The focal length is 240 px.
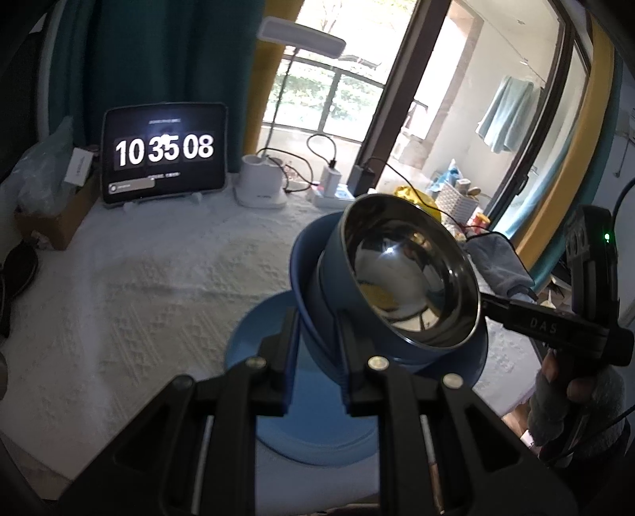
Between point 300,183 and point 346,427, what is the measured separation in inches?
19.90

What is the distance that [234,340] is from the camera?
211 mm

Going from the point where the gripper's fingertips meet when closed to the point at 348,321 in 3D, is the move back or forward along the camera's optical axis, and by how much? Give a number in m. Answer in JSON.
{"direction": "back", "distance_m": 0.021}

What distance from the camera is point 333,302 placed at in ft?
0.426

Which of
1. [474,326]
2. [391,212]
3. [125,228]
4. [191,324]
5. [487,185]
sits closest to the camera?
[474,326]

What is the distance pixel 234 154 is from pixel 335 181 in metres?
0.223

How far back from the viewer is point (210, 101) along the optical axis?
0.366m

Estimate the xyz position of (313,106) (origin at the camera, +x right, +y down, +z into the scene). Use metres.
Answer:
(-0.019, -1.276, 1.792)

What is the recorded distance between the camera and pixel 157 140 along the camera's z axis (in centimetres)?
33.0

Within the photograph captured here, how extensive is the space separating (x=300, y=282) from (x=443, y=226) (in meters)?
0.127

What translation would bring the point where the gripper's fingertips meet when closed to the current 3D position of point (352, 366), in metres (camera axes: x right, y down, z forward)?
(0.013, 0.003, -0.053)

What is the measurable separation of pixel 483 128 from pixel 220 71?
2.068 m

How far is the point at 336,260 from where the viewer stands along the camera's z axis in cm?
12.8

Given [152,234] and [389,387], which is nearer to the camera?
[389,387]

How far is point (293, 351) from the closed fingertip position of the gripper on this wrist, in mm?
40

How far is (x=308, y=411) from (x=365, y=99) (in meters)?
2.273

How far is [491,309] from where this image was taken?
149mm

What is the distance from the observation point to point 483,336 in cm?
14.4

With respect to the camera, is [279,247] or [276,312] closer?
[276,312]

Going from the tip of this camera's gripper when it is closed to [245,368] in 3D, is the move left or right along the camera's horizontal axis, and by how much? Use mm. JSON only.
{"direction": "left", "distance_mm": 24}

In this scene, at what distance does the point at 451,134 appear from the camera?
2.010 metres

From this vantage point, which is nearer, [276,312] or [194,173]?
[276,312]

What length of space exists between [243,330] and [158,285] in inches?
5.40

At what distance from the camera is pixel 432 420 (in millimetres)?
63

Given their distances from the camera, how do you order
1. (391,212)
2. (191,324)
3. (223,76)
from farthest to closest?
(223,76) > (191,324) > (391,212)

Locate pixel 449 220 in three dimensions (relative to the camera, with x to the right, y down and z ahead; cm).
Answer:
(38.0, -10.2, 61.7)

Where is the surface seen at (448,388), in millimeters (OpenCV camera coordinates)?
(43, 43, 62)
